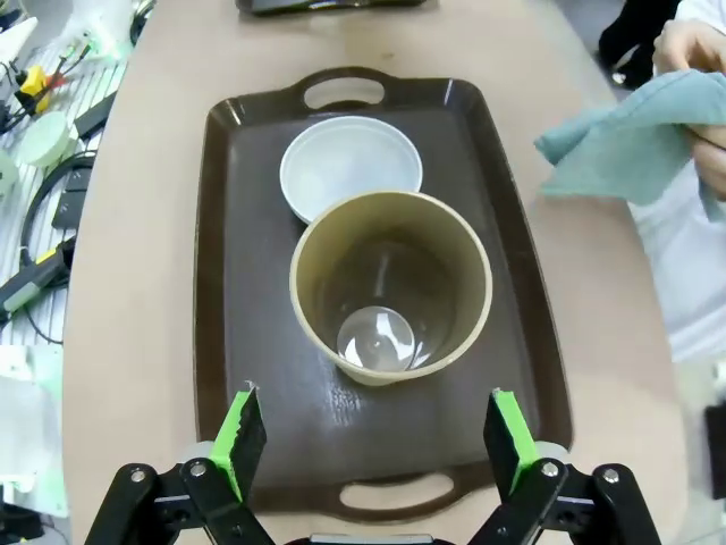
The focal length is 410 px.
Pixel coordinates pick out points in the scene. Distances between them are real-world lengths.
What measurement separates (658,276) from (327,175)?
0.36 meters

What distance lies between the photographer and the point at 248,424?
122 millimetres

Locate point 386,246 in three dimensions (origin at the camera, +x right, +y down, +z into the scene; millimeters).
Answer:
(10, -20, 236)

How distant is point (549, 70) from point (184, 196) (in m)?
0.46

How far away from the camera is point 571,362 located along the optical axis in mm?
323

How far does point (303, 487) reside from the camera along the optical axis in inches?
11.17

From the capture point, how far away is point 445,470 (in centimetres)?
29.0

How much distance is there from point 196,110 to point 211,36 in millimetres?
148

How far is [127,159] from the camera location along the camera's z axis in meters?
0.39

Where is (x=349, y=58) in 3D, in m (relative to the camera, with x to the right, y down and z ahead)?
(-0.022, -0.266, 0.441)

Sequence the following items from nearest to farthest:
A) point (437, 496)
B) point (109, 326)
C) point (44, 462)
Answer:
1. point (437, 496)
2. point (109, 326)
3. point (44, 462)

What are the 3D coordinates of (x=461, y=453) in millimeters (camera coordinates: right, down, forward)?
(71, 133, 295)

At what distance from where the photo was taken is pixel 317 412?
30.4 cm

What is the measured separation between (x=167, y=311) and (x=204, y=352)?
0.07m

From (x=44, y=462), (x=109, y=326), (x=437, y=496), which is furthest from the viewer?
(x=44, y=462)

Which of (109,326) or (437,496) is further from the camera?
(109,326)

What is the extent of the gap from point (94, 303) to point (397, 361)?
0.29 m

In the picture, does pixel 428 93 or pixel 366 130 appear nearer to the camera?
pixel 366 130

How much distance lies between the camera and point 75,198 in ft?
1.72

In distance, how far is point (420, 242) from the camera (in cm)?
22.1

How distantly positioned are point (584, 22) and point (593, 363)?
2.41 meters

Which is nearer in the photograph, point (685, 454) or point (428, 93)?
point (685, 454)

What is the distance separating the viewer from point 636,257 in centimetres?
36.0
